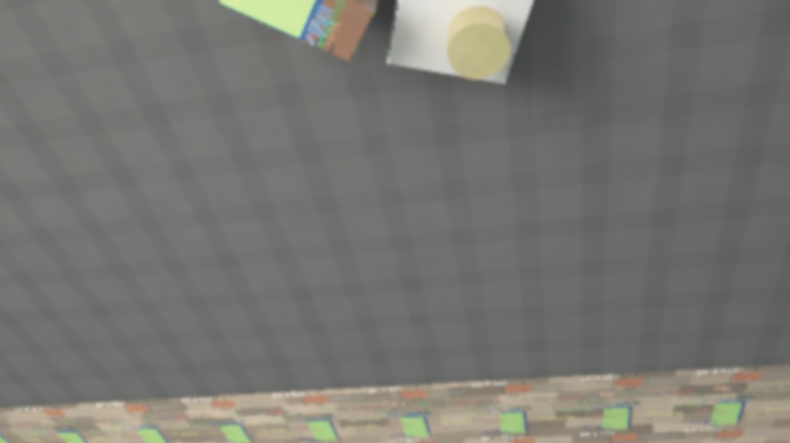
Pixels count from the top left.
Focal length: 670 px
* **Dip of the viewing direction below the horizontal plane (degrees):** 47
